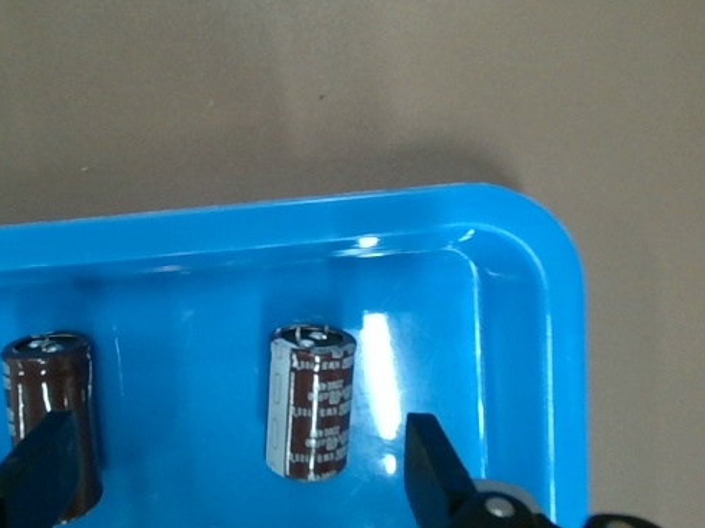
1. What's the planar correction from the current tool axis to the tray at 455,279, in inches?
Right: 3.0in, then up: 1.6in
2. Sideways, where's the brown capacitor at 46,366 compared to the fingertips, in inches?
Left: 2.6in
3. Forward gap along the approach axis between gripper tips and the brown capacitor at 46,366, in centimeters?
2.3cm
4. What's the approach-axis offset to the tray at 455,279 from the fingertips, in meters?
0.044m
